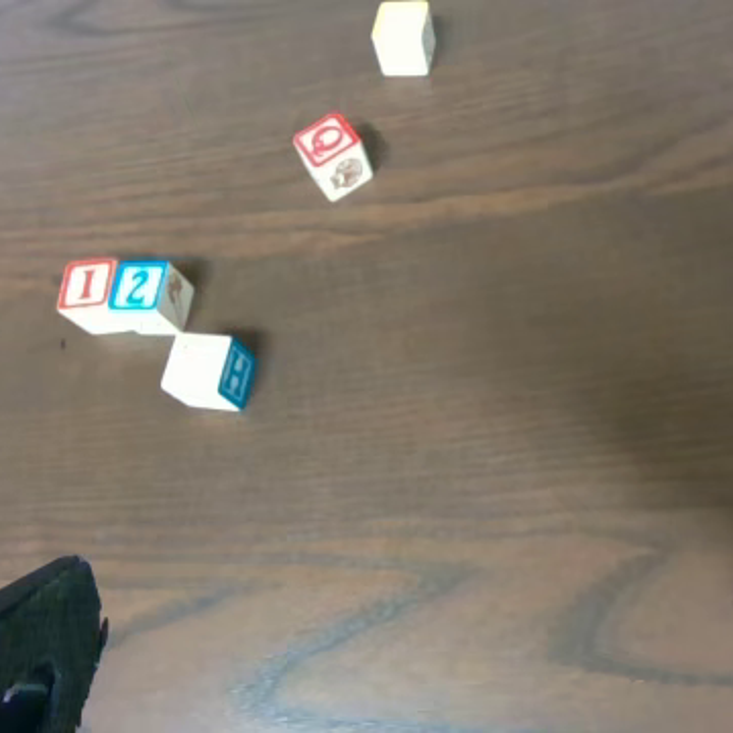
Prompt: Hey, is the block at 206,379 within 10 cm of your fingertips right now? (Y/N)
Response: N.

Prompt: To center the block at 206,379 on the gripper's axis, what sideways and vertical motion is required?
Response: Left 9.9 cm, down 6.7 cm.

